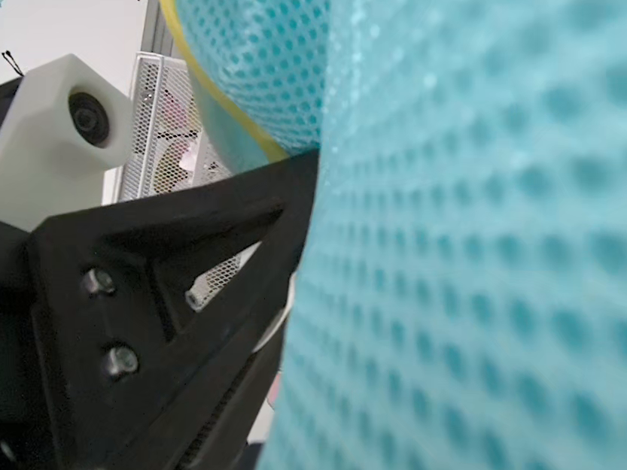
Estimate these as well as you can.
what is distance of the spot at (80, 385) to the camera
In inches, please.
Roughly 4.4 in from the viewpoint.
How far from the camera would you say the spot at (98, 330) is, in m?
Estimated at 0.119 m.
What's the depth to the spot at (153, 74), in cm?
It's 51.5 cm away.
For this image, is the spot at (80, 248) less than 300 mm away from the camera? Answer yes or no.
Yes
